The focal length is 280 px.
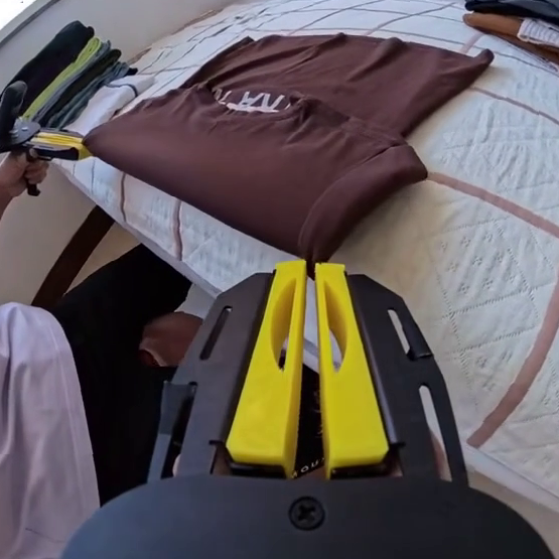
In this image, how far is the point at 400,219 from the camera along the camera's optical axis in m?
0.210

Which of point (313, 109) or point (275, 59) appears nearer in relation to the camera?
point (313, 109)

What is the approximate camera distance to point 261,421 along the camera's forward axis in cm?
6.4

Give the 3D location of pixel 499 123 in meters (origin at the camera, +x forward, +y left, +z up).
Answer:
(0.223, -0.231, 0.178)

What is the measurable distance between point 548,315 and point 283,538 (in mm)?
212

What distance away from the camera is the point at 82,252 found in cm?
137.0

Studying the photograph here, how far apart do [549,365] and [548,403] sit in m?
0.026

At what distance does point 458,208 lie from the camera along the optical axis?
19.4 centimetres

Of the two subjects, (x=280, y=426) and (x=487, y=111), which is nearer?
(x=280, y=426)

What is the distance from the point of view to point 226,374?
0.076 metres

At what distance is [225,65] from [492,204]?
501 millimetres

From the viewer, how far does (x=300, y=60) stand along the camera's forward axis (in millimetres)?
376

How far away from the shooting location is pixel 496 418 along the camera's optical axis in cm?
14.1

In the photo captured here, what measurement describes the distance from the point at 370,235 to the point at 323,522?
20.5 centimetres

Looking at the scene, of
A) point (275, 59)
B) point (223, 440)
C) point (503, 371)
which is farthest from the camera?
point (275, 59)

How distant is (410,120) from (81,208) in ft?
5.197

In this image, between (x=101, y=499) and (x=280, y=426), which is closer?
(x=280, y=426)

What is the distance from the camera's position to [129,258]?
0.607 metres

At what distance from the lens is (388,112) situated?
26.2cm

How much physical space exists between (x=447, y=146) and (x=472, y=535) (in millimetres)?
290

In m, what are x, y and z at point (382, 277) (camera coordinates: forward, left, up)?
(0.200, -0.076, 0.002)

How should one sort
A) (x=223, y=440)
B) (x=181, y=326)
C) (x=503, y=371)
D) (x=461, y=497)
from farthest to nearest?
(x=181, y=326) → (x=503, y=371) → (x=223, y=440) → (x=461, y=497)

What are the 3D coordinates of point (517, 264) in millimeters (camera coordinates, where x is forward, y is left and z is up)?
(160, -172, 15)
